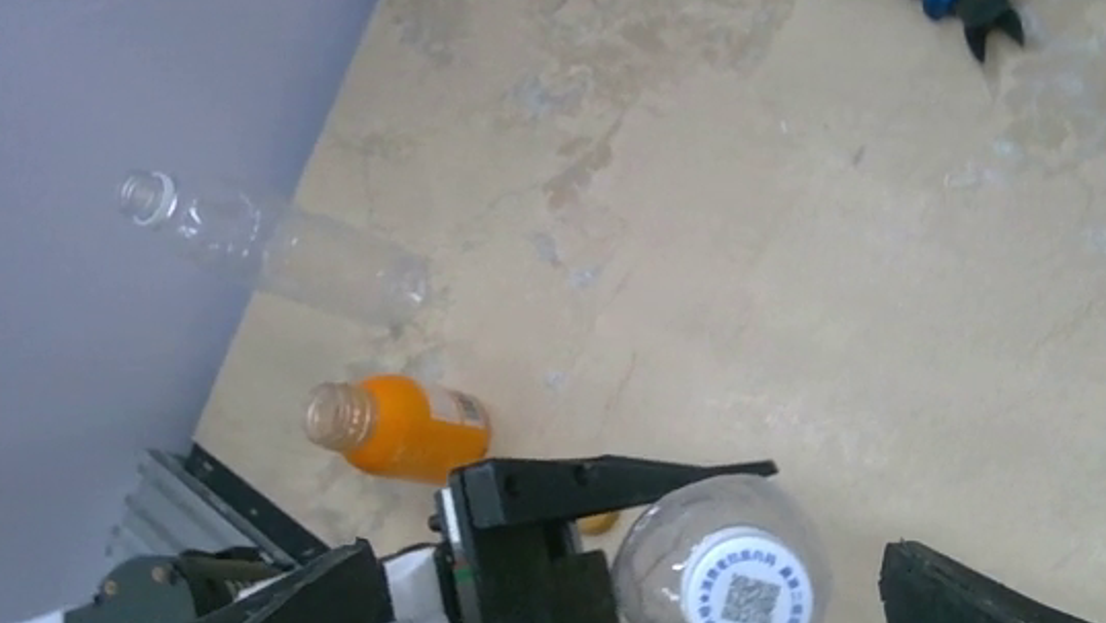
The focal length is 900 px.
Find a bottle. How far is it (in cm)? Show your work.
Pixel: (260, 241)
Endpoints: (122, 181), (420, 305)
Apparent size = √((420 − 122)² + (305 − 181)²) = 323 px
True size ≈ 21.2 cm
Depth = focal length × true size / apparent size = 900 × 21.2 / 323 = 59.1 cm
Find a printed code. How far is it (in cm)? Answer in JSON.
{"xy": [751, 597], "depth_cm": 20.3}
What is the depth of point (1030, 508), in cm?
42.0
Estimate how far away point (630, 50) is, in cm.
60.7
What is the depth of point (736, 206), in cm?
53.7
